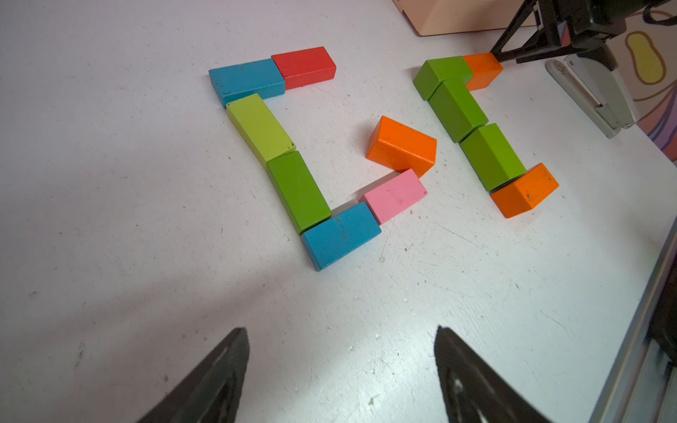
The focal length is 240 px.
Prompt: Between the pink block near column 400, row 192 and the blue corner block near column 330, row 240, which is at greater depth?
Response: pink block

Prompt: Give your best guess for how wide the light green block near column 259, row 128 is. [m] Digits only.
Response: 0.031

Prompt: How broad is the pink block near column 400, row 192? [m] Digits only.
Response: 0.028

